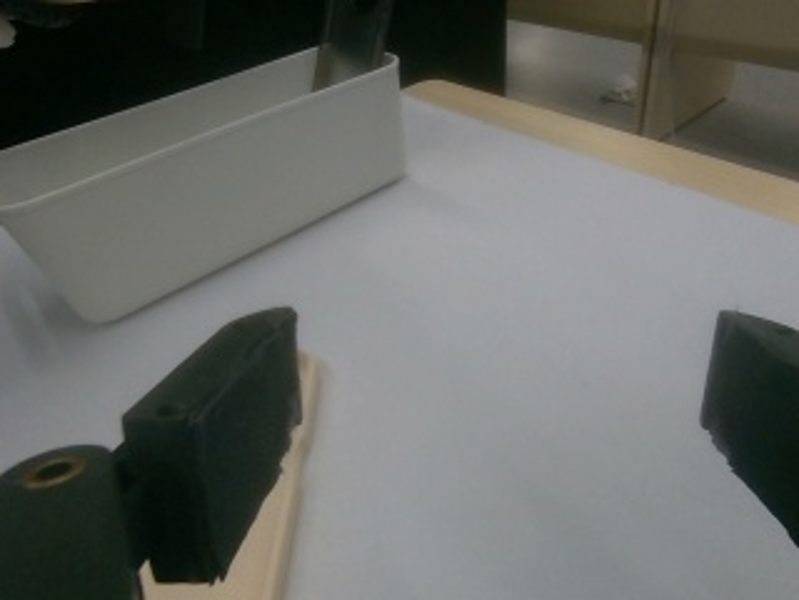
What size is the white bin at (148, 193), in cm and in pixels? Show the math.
Actual span ≈ 25.5 cm
Edges: (22, 246), (399, 122)
Apparent span = sqrt((399 - 22)^2 + (246 - 122)^2) = 397 px
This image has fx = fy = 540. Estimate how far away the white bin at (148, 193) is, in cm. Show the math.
Distance = focal length * actual span / apparent span = 540 * 25.5 / 397 = 34.7 cm
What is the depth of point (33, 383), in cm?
31.6
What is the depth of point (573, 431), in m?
0.259
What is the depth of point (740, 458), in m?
0.088
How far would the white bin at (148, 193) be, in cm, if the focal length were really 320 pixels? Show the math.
Distance = focal length * actual span / apparent span = 320 * 25.5 / 397 = 20.6 cm
